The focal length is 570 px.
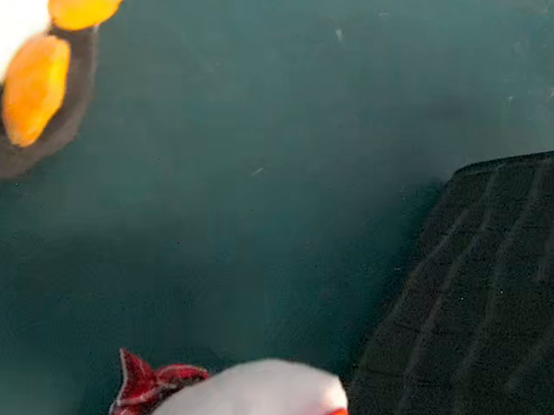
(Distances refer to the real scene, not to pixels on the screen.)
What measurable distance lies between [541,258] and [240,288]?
10.9 cm

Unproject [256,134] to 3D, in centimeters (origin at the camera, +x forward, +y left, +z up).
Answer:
(23.8, 0.9, 2.9)

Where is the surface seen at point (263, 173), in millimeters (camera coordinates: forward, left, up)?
(236, 6, 14)

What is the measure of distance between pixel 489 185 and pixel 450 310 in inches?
2.44

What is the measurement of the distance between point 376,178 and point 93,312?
135 mm

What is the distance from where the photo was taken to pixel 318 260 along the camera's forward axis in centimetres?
24.2

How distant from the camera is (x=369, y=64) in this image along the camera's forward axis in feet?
0.906

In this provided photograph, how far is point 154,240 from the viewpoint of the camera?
20.9 centimetres

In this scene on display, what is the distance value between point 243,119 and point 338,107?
51 millimetres

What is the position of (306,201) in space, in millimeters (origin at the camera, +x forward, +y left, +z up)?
(244, -12, 3)

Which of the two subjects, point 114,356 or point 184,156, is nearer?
point 114,356

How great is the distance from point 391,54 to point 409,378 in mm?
148

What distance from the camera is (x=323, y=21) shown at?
266mm

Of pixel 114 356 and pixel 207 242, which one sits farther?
pixel 207 242

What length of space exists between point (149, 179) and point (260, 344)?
71 millimetres

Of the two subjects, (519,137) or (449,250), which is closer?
(449,250)

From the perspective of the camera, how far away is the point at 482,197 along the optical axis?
25.4cm

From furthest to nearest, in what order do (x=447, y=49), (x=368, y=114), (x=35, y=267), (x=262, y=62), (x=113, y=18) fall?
1. (x=447, y=49)
2. (x=368, y=114)
3. (x=262, y=62)
4. (x=113, y=18)
5. (x=35, y=267)

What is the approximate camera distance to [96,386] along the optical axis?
19.3cm

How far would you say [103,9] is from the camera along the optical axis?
14.9 centimetres

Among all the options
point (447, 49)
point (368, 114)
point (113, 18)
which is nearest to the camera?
point (113, 18)

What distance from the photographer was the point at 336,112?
0.260 metres

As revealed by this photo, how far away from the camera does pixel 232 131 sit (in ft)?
0.761
